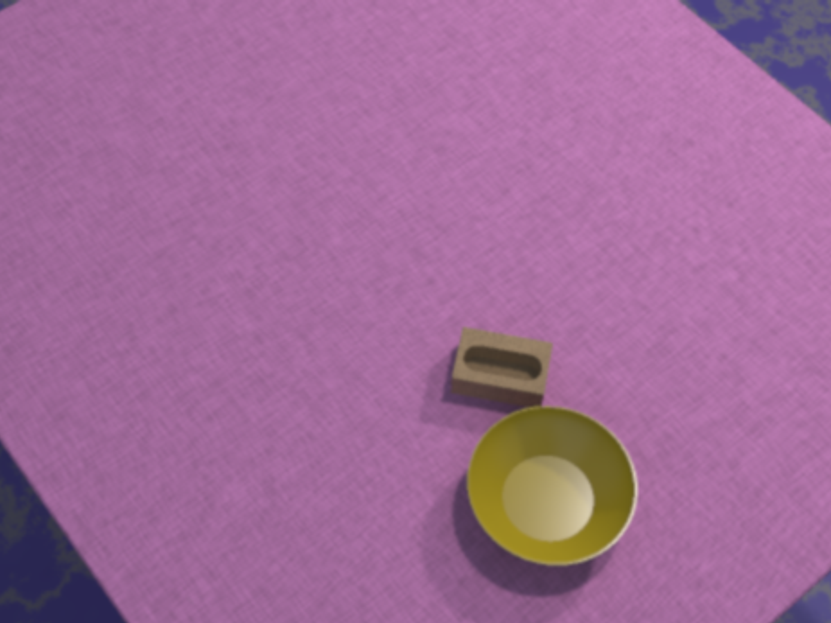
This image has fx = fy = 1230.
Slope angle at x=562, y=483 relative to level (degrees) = 0
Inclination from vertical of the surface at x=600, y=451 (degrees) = 43
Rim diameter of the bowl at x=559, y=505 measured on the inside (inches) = 5
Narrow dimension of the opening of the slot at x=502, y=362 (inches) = 1
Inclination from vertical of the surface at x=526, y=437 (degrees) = 45
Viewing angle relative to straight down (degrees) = 30
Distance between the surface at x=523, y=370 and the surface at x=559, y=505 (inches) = 5
